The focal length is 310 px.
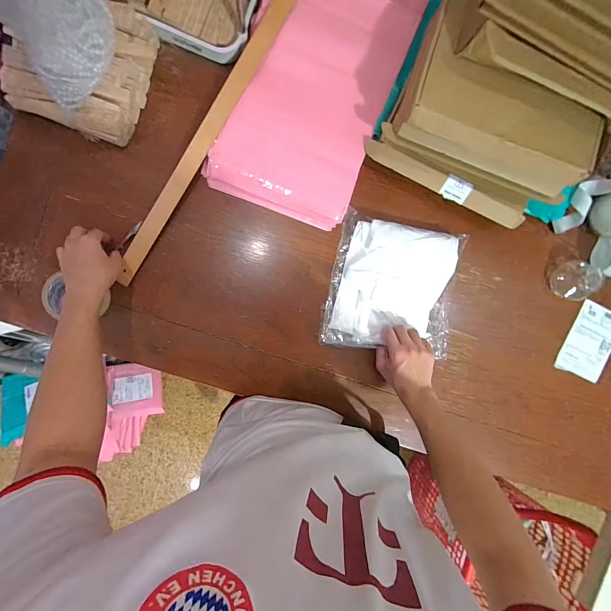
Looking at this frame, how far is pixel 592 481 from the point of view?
70.2 centimetres

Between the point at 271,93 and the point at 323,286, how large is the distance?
0.36 metres

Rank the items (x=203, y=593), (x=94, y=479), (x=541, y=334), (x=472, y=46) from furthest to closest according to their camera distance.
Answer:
(x=541, y=334) → (x=472, y=46) → (x=94, y=479) → (x=203, y=593)

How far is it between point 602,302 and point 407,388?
0.50 metres

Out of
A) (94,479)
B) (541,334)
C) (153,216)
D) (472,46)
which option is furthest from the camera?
(541,334)

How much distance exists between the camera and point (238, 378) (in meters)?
0.60

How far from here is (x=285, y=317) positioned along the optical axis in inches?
24.33

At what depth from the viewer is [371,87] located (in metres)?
0.59

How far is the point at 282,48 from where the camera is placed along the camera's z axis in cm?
55.1

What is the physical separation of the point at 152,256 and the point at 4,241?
0.28 m

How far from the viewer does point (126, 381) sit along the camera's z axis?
1204 mm

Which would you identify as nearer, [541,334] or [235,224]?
[235,224]

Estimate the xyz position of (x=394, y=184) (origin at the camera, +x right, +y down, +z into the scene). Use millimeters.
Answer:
(173, -235, 616)

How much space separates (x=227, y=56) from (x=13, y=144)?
435 millimetres

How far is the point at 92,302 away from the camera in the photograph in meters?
0.44

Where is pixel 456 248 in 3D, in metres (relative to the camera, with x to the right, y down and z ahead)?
(0.285, -0.107, 0.601)

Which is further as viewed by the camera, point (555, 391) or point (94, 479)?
point (555, 391)

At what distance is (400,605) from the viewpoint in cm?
21.1

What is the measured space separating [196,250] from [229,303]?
0.400 feet

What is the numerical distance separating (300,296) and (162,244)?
0.29 meters

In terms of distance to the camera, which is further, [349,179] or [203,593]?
[349,179]

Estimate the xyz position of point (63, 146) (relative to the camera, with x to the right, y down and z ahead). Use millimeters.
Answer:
(-464, -304, 570)

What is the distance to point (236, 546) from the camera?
214 millimetres
